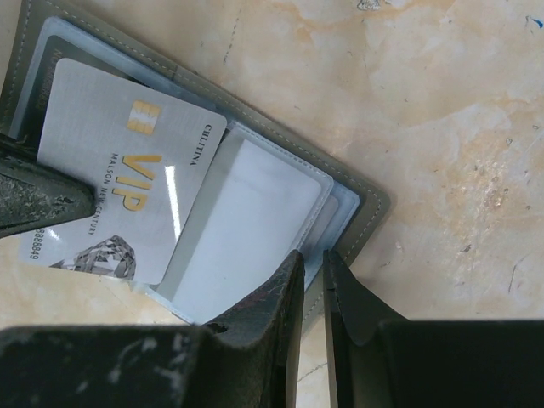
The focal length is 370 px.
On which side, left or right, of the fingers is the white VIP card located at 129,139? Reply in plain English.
The lateral correction needed for the white VIP card located at 129,139 is to the left.

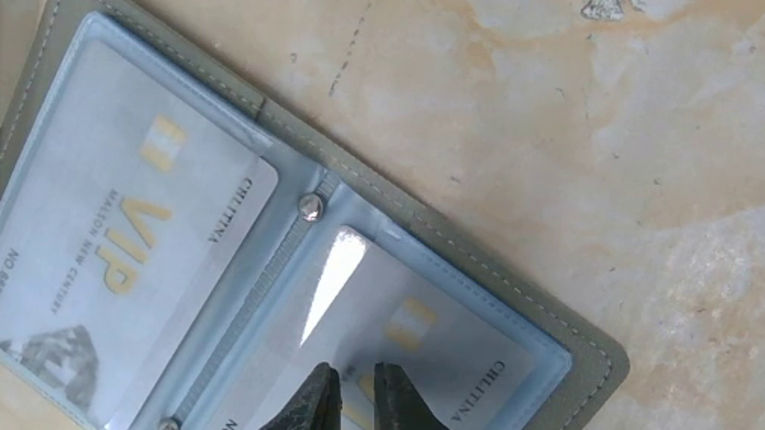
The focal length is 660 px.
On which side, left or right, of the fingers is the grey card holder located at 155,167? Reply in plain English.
The lateral correction needed for the grey card holder located at 155,167 is to the left.

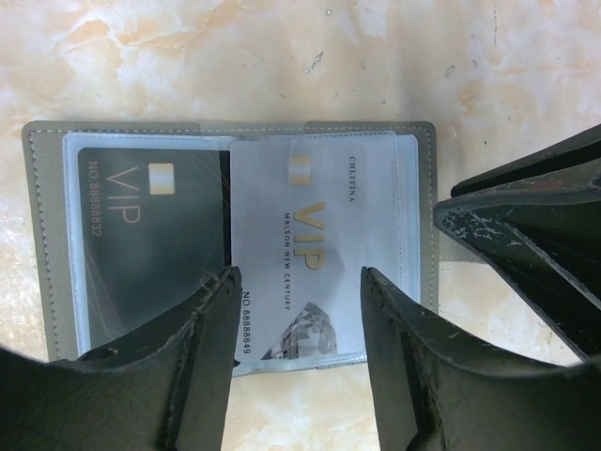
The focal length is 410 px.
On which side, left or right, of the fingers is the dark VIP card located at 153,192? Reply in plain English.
The lateral correction needed for the dark VIP card located at 153,192 is to the left.

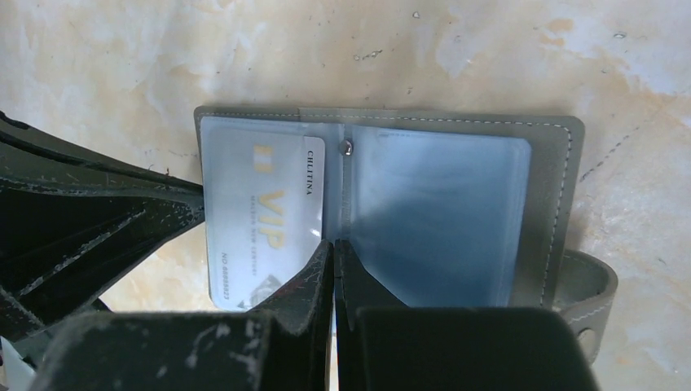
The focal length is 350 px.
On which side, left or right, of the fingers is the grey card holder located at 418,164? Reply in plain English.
The lateral correction needed for the grey card holder located at 418,164 is to the right.

